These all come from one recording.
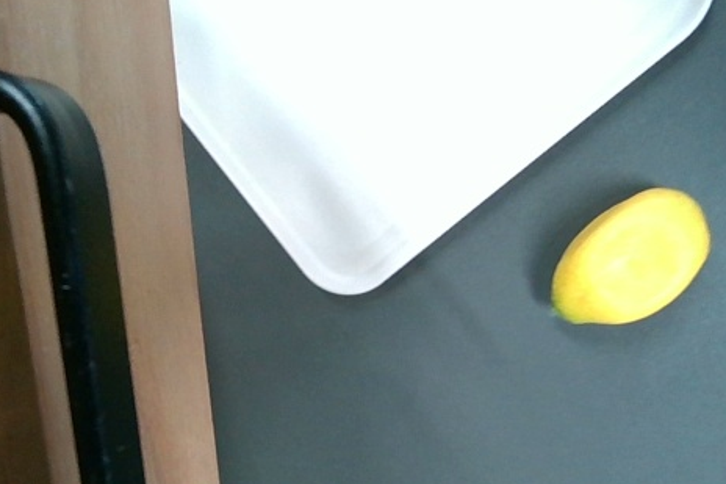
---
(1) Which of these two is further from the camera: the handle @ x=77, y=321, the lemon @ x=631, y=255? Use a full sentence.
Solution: Out of the handle @ x=77, y=321 and the lemon @ x=631, y=255, the one further from the camera is the lemon.
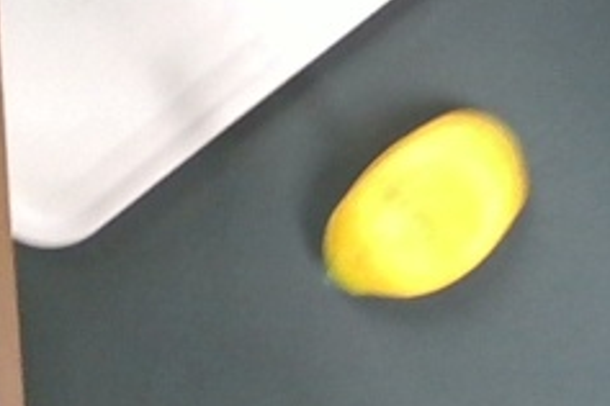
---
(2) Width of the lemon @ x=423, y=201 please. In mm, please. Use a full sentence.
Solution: The real-world width of the lemon @ x=423, y=201 is close to 54 mm.
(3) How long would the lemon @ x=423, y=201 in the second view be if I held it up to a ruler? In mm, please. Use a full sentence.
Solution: The longest measurement of the lemon @ x=423, y=201 in the second view is around 88 mm.
